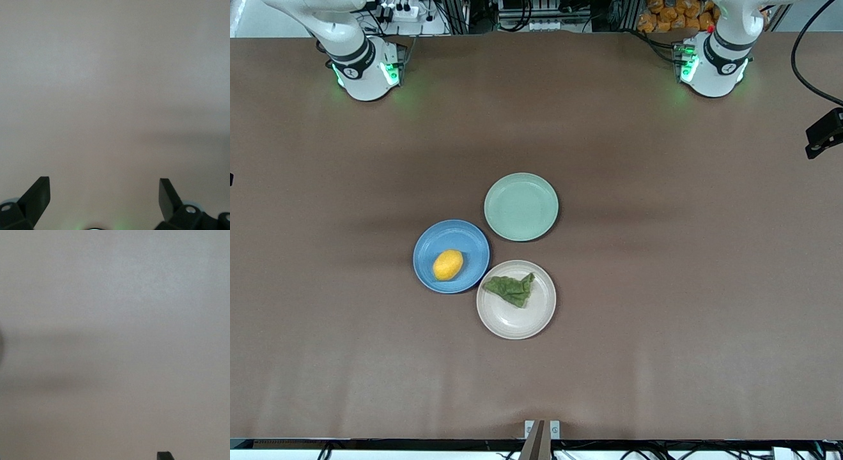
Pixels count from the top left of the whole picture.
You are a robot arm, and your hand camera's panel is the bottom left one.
Q1. what's the real distance the surface at x=112, y=324 to the surface at x=114, y=423
I need it in cm.
A1. About 22.9 cm

Q2. Checking: how far is the surface at x=114, y=423 from my camera right now, in cm?
A2. About 61.3 cm

Q3. Depth of the surface at x=152, y=432 from the viewer, in cm?
A3. About 62.1 cm

Q4. The surface at x=162, y=445 — depth, in cm?
A4. About 62.7 cm

Q5. How much distance separates the camera from the surface at x=42, y=323, in cm?
A5. About 57.1 cm

